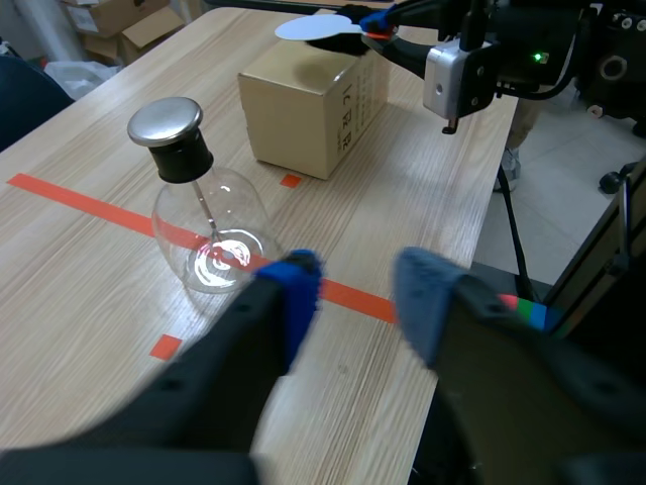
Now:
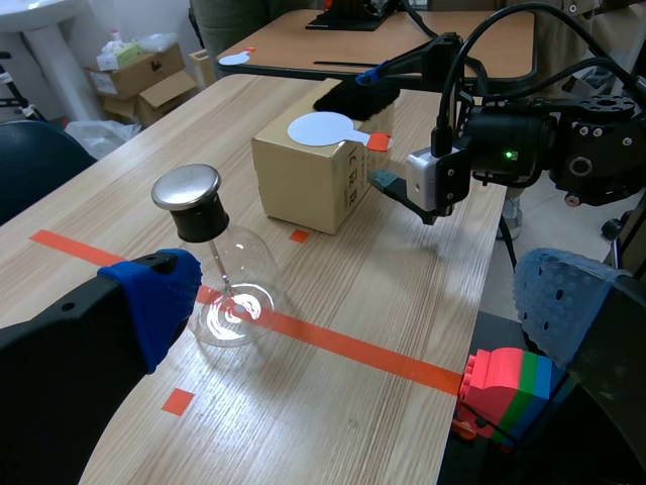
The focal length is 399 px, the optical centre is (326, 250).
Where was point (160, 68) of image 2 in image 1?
[144, 3]
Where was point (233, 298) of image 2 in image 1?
[221, 244]
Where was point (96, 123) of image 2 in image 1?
[77, 64]
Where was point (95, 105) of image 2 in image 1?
[75, 44]
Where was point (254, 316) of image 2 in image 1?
[244, 263]
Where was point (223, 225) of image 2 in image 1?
[206, 165]
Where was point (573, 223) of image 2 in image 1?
[572, 176]
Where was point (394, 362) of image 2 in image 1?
[385, 309]
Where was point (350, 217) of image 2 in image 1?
[344, 162]
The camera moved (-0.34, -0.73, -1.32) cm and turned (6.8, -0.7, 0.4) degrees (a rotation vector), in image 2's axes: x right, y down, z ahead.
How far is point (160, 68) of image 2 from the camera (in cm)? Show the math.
Match in image 1: (144, 3)
Lens distortion: small
Without the rotation = (144, 3) rotated by (-6.8, 0.7, -0.4) degrees = (159, 67)
Disparity in x = 159 - 160 = -1 px, too small to triangulate
Estimated depth: about 216.1 cm
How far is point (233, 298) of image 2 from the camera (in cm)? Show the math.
Match in image 1: (221, 244)
Lens distortion: small
Without the rotation = (221, 244) rotated by (-6.8, 0.7, -0.4) degrees = (226, 292)
Disparity in x = 226 - 233 = -7 px, too small to triangulate
Estimated depth: about 32.5 cm
